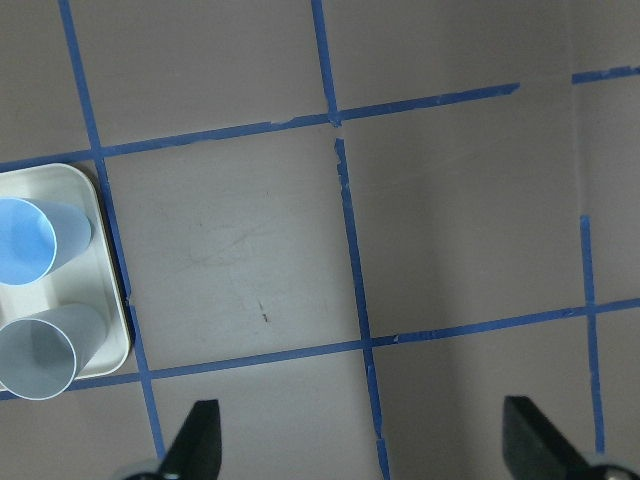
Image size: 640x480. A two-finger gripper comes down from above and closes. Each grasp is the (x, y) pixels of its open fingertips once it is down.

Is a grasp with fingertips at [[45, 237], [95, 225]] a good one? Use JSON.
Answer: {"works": true}

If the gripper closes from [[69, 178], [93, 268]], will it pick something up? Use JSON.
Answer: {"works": false, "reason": "slips"}

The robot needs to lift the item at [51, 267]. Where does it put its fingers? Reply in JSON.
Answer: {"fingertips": [[45, 185], [77, 272]]}

